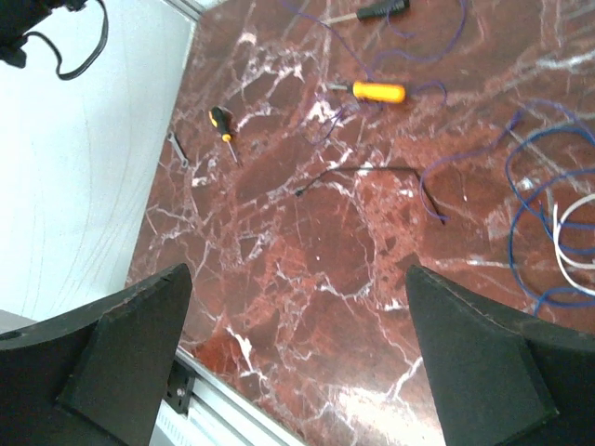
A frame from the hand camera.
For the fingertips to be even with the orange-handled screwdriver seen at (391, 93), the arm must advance 12 in.
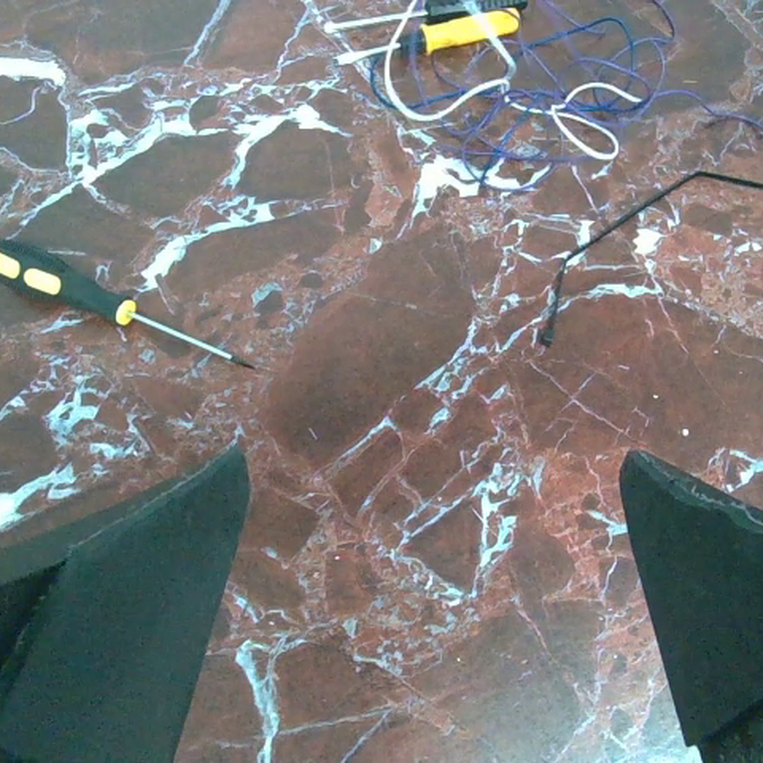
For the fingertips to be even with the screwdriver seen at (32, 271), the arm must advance 7 in.
